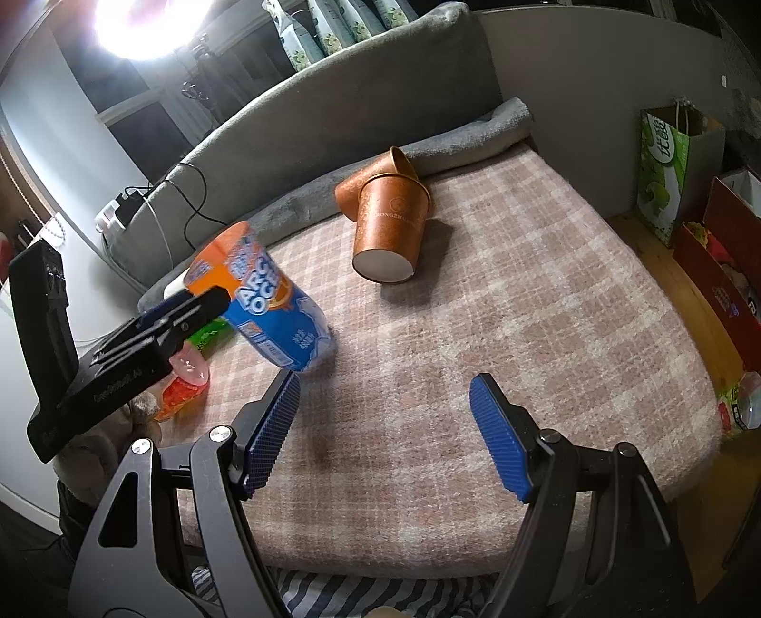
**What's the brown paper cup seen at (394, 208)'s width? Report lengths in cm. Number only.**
5.7

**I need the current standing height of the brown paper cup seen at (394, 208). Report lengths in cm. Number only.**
6.5

